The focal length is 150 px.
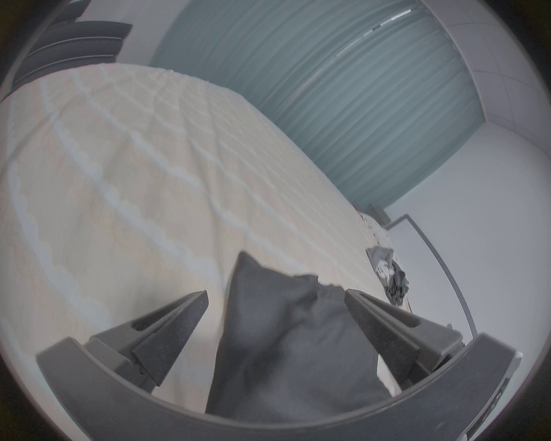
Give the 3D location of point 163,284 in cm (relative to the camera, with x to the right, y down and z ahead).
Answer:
(-7.7, 4.4, 8.4)

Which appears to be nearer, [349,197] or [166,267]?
[166,267]

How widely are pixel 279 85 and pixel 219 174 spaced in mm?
1402

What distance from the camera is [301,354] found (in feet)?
0.340

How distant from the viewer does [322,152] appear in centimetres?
136.8

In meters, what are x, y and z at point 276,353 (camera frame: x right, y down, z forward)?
(0.002, 0.104, 0.093)

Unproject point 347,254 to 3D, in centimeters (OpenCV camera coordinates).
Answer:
(21.6, 10.0, 41.1)

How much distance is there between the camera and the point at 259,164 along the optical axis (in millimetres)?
323

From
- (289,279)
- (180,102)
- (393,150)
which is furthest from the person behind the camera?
(393,150)

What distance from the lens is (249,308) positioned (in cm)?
10.8

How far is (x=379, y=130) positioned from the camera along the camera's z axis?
44.59 inches

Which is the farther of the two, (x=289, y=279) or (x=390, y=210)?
(x=390, y=210)

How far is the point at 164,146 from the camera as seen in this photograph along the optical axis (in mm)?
148

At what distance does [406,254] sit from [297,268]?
1.511m

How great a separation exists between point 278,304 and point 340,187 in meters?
1.684

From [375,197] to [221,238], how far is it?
194.3 centimetres

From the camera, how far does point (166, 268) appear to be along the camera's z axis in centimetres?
9.1

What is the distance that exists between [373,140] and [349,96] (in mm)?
487

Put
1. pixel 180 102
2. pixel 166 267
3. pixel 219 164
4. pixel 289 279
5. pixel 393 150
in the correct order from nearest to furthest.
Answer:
pixel 166 267 < pixel 289 279 < pixel 219 164 < pixel 180 102 < pixel 393 150

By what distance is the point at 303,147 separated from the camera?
4.467ft

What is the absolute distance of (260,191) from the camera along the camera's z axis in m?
0.256

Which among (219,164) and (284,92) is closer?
(219,164)

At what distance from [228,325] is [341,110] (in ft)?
5.270
